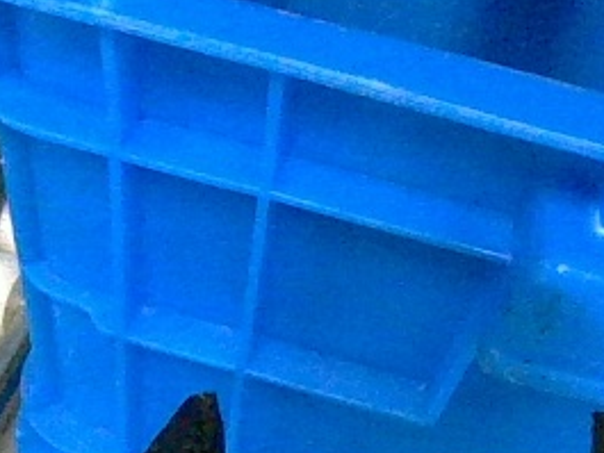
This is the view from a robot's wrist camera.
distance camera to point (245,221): 153 millimeters
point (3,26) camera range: 150 millimeters
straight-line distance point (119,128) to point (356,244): 43 millimeters
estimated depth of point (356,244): 147 millimeters
